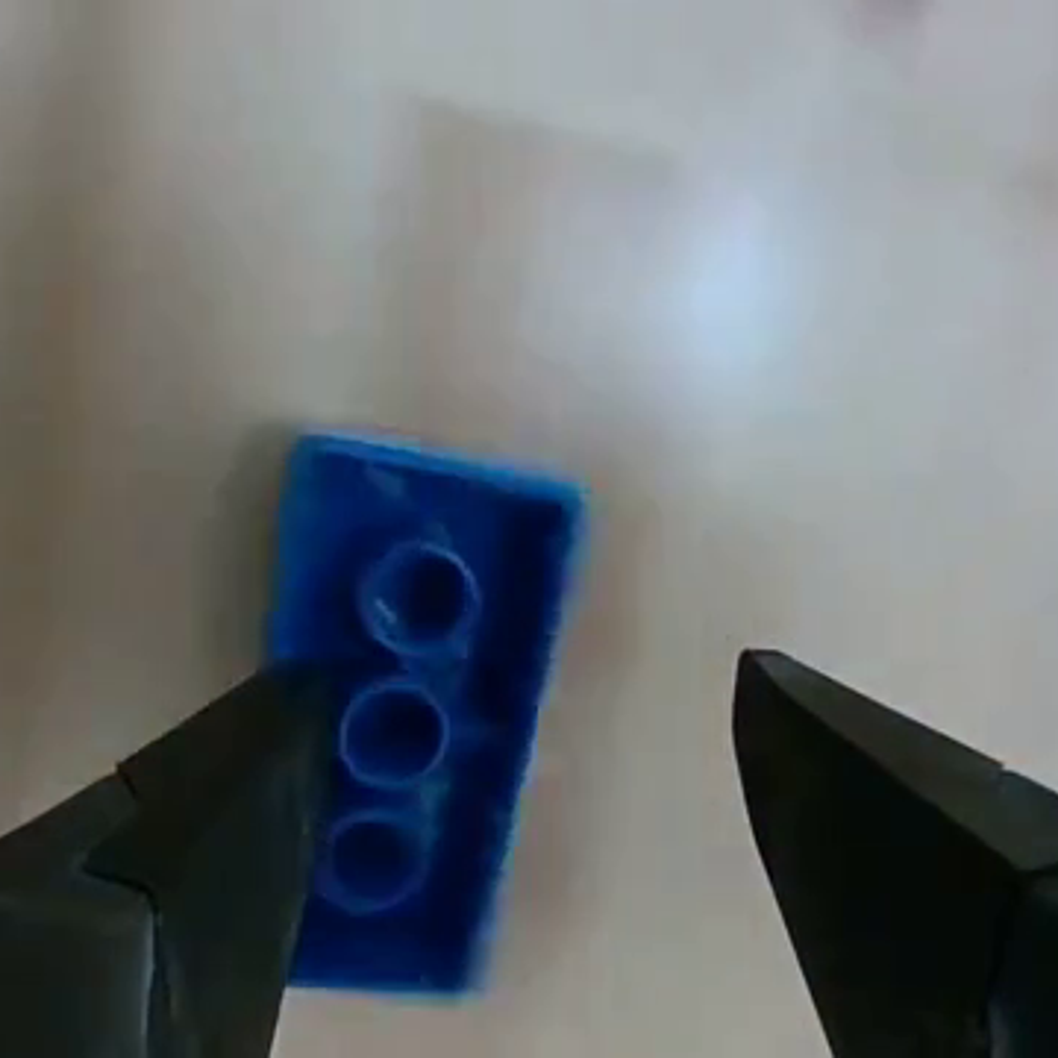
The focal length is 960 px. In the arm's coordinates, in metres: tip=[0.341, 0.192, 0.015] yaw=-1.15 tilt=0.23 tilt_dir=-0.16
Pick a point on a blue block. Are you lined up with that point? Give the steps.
Blue block: pixel (412, 700)
Going straight down, the gripper lands at: (521, 690)
Error right in the image ≈ -0.013 m
Error up in the image ≈ 0.000 m
Image right, in the arm's axes = (cos(yaw), sin(yaw)) = (cos(-1.15), sin(-1.15)) = (0.408, -0.913)
Image up, in the arm's axes = (-sin(yaw), cos(yaw)) = (0.913, 0.408)
Move = error right * image right + error up * image up = -0.013 * (0.408, -0.913) + 0.000 * (0.913, 0.408) = (-0.005, 0.012) m
Target = tip + move = (0.341, 0.192) + (-0.005, 0.012) = (0.336, 0.204) m
Distance to move = sqrt((-0.005)^2 + 0.012^2) = 0.013 m
Lined up (within 0.02 m)? 0.013 < 0.02, so yes
